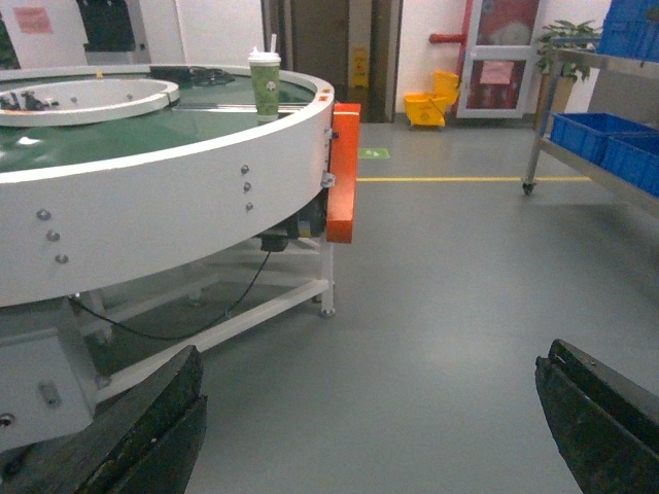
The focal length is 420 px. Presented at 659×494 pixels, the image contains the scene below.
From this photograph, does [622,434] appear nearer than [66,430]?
Yes

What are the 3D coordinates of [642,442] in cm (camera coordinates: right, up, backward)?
(5.3, -3.3, -7.3)

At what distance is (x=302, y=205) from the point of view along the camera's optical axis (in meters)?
1.162

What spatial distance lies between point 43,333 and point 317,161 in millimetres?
790

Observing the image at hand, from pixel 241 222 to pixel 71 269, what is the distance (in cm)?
35.2

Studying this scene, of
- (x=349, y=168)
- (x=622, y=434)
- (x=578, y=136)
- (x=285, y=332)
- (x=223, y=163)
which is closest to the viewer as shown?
(x=622, y=434)

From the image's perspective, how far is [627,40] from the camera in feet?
6.836

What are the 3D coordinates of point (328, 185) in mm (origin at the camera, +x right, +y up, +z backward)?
(-32, 223, -1289)

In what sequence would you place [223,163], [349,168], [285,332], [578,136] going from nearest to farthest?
[223,163] < [349,168] < [285,332] < [578,136]

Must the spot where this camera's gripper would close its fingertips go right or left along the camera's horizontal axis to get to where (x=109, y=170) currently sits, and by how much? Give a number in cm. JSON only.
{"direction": "left", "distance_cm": 42.3}

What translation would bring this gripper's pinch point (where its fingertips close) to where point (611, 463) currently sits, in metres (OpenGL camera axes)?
(0.042, -0.016, 0.022)

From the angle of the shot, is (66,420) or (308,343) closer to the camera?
(66,420)

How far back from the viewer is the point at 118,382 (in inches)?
46.64

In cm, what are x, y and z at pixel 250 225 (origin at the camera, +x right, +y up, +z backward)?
(-21.2, 7.7, -99.9)

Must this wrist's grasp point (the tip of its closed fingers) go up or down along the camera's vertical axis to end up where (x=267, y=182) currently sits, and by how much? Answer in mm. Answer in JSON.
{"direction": "up", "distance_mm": 203}

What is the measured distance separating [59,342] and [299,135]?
735 millimetres

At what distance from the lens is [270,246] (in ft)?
4.668

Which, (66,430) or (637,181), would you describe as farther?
(637,181)

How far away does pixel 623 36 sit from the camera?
83.41 inches

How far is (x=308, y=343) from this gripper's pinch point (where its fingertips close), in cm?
151.0

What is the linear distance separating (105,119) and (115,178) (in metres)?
0.583

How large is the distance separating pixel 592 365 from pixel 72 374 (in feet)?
3.713

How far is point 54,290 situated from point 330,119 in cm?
85.7

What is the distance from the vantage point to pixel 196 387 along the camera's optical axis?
0.117 meters

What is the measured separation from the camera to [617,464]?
0.251ft

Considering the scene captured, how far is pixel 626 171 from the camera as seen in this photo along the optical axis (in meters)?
1.962

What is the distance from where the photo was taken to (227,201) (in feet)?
3.029
